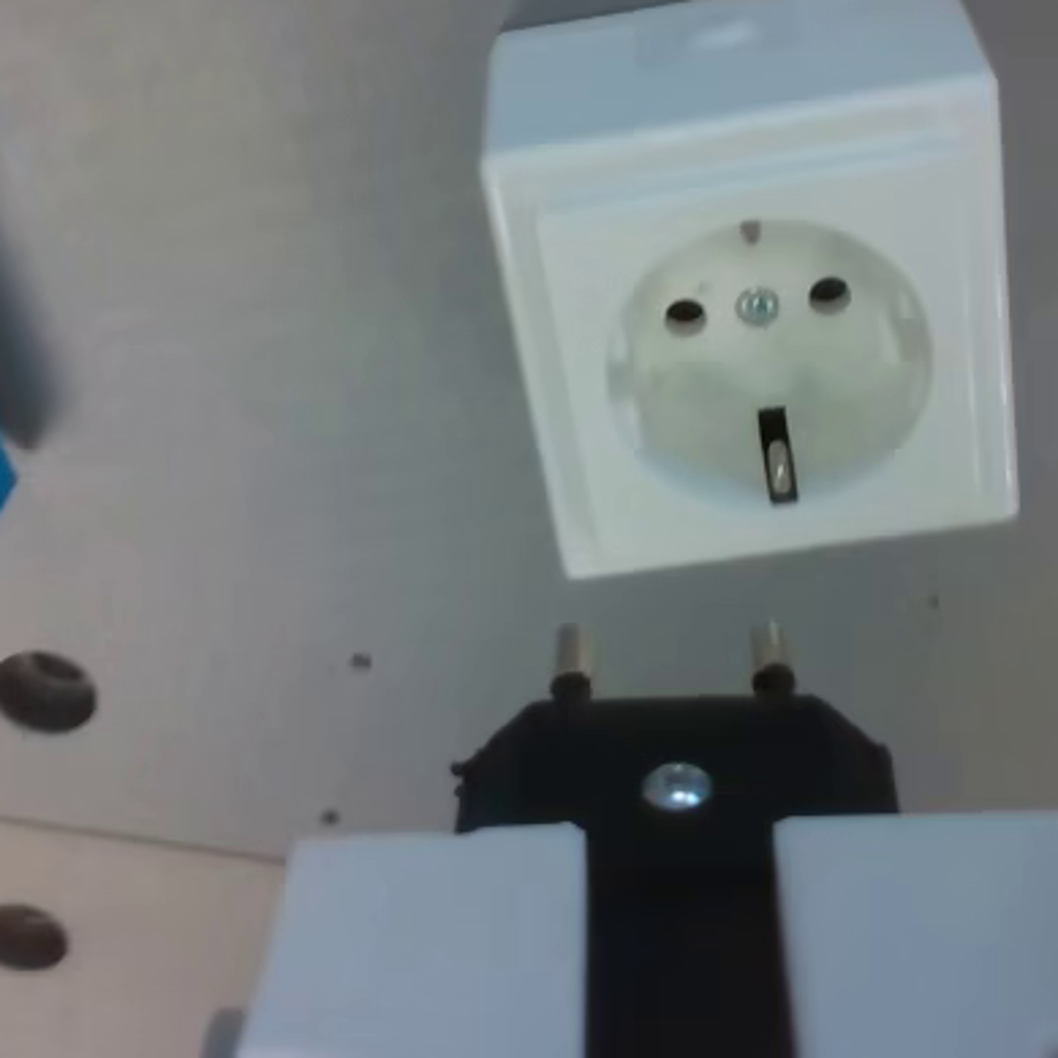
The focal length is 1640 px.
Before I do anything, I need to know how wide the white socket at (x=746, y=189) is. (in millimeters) ~59 millimeters
